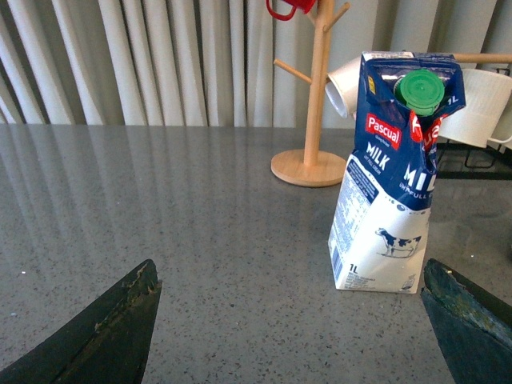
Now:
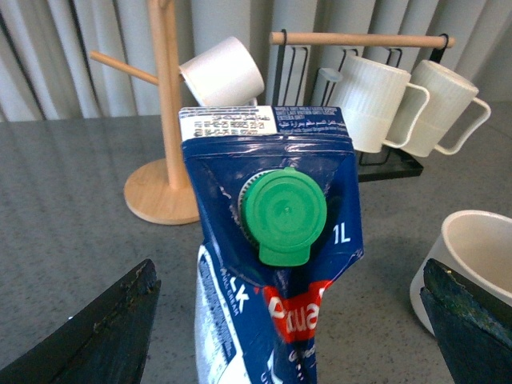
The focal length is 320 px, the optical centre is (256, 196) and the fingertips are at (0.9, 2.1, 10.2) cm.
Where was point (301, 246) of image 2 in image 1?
[429, 106]
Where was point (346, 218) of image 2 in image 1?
[455, 93]
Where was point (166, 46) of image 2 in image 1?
[322, 57]
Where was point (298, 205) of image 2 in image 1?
[428, 86]
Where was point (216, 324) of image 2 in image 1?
[362, 189]
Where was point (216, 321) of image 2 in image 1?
[362, 187]
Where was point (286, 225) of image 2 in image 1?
[421, 95]
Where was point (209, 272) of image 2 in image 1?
[356, 165]
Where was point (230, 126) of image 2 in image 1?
[390, 56]
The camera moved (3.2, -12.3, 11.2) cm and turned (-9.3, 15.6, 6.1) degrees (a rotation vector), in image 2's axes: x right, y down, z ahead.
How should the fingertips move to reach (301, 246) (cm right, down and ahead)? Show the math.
Match in image 1: (429, 106)
Lens distortion: small
Corrected for the turn = (429, 106) rotated by (9.3, -15.6, -6.1) degrees = (323, 46)
Disparity in y = 46 − 246 = -200 px
Pixels from centre = 46 − 196 = -150 px
Depth = (focal length × move down − pixels from centre × move ahead) ÷ disparity = (320 × (-12.3) − (-150) × 11.2) ÷ (-200) = (-3936 − (-1680)) ÷ (-200) = -2256 ÷ (-200) = 11.3 cm
Right of the camera = (x − centre x) × depth ÷ focal length = (301 − 256) × 11.3 ÷ 320 = 1.6 cm
Down from the camera = (y − centre y) × depth ÷ focal length = (246 − 196) × 11.3 ÷ 320 = 1.8 cm
From the fingertips = (right, down, depth) − fingertips = (1.6, 1.8, 11.3) − (0.9, 2.1, 10.2) = (0.7, -0.3, 1.1) cm
Between the fingers? maybe
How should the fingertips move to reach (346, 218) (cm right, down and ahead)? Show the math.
Match in image 1: (455, 93)
Lens distortion: small
Corrected for the turn = (455, 93) rotated by (9.3, -15.6, -6.1) degrees = (345, 32)
Disparity in y = 32 − 218 = -186 px
Pixels from centre = 32 − 196 = -164 px
Depth = (focal length × move down − pixels from centre × move ahead) ÷ disparity = (320 × (-12.3) − (-164) × 11.2) ÷ (-186) = (-3936 − (-1836.8)) ÷ (-186) = -2099.2 ÷ (-186) = 11.3 cm
Right of the camera = (x − centre x) × depth ÷ focal length = (346 − 256) × 11.3 ÷ 320 = 3.2 cm
Down from the camera = (y − centre y) × depth ÷ focal length = (218 − 196) × 11.3 ÷ 320 = 0.8 cm
From the fingertips = (right, down, depth) − fingertips = (3.2, 0.8, 11.3) − (0.9, 2.1, 10.2) = (2.3, -1.3, 1.1) cm
Between the fingers? no
